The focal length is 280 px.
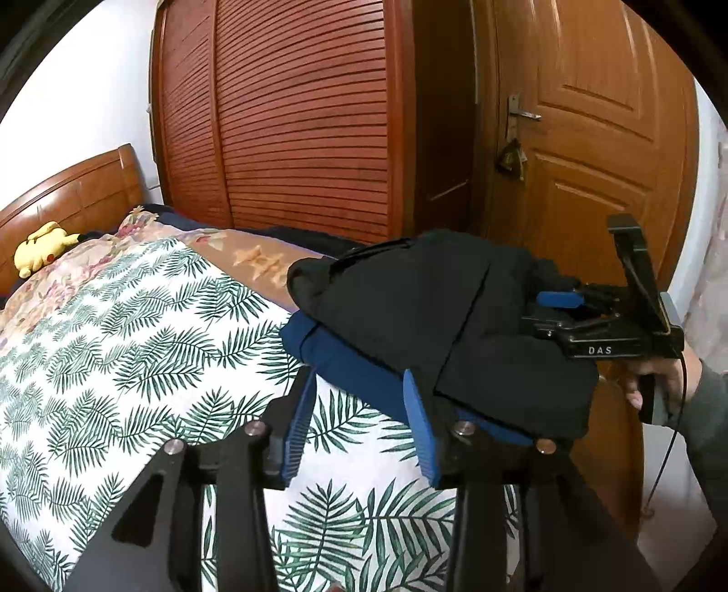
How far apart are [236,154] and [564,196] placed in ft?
3.58

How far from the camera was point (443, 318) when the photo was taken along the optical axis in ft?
0.75

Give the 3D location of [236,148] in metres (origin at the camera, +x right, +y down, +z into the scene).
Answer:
(-0.401, -0.494, 0.733)

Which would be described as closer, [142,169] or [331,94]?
[331,94]

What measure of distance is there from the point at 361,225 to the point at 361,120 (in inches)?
9.58

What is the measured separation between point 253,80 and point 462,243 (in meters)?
0.75

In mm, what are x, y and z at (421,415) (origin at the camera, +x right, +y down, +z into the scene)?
(21, 39, 91)

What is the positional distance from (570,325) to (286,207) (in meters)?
0.74

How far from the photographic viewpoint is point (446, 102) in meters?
0.51

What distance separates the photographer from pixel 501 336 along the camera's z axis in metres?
0.21

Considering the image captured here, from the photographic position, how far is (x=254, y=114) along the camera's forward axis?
62.5 centimetres

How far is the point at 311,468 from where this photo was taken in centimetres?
24.5

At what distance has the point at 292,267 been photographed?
330mm

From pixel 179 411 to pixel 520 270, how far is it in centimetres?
44.8

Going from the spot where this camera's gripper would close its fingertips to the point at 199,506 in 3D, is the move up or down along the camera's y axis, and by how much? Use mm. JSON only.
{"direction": "down", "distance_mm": 26}

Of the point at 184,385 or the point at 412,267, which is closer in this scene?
the point at 412,267

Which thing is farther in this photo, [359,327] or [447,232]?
[447,232]

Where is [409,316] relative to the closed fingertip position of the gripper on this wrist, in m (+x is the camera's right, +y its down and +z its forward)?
(0.041, -0.024, 0.105)

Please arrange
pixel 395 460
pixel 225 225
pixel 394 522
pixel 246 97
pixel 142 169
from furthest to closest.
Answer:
pixel 142 169 → pixel 225 225 → pixel 246 97 → pixel 395 460 → pixel 394 522

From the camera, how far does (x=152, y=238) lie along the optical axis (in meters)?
0.86

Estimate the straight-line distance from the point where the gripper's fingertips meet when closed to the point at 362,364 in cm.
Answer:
14.7

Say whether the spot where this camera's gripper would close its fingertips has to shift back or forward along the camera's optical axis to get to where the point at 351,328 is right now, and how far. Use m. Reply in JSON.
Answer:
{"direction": "forward", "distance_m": 0.123}

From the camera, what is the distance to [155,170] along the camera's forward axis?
4.493 feet

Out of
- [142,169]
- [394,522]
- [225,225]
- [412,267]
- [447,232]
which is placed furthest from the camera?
[142,169]

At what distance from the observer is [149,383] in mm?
323

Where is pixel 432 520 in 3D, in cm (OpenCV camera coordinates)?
(5.9, 18.4, 17.9)

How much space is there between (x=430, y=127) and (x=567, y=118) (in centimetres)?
58.7
